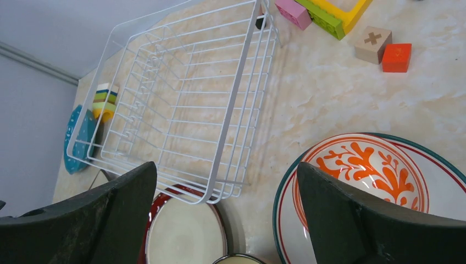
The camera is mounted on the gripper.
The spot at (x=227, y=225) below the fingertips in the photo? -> Yes
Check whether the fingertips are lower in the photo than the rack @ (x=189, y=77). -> Yes
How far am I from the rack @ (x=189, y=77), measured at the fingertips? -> Approximately 16 inches
